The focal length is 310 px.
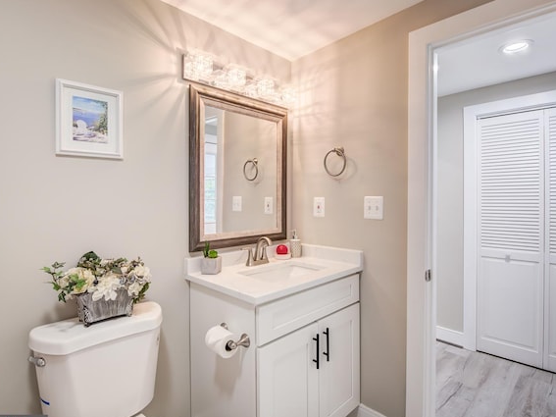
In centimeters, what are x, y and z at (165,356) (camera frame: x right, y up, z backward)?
(-57, -75, -161)

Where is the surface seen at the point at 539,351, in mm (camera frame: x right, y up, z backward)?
(2029, -1108, -2386)

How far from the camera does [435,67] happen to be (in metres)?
1.59

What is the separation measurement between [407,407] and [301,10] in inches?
85.2

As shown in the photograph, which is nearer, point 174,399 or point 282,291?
point 282,291

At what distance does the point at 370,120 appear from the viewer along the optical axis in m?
1.79

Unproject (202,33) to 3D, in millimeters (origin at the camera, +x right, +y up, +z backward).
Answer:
(-417, 968, -1726)

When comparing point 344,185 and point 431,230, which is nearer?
point 431,230

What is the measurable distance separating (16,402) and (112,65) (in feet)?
4.66

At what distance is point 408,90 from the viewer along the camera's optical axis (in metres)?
1.62

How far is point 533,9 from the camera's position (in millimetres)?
1242

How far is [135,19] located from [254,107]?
0.75m

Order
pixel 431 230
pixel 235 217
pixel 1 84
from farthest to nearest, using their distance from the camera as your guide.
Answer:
pixel 235 217, pixel 431 230, pixel 1 84

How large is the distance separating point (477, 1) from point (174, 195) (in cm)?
171

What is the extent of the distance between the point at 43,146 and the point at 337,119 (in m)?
1.51

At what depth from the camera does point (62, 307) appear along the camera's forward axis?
132 cm

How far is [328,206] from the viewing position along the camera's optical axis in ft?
6.61

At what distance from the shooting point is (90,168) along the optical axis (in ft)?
4.50

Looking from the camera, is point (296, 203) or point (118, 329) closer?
point (118, 329)

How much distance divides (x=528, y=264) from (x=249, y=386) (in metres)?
2.42

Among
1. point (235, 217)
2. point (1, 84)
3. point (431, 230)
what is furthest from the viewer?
point (235, 217)

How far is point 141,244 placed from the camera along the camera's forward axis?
60.0 inches

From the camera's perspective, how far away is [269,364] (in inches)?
52.8
